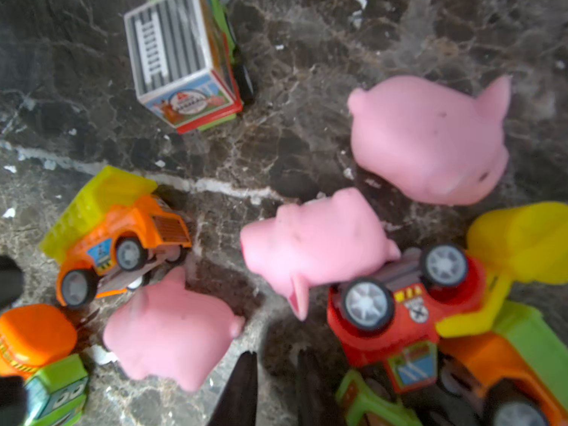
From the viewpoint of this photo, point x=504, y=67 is 94mm away.
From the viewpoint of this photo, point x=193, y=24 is 75mm away.
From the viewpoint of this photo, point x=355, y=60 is 103mm away.
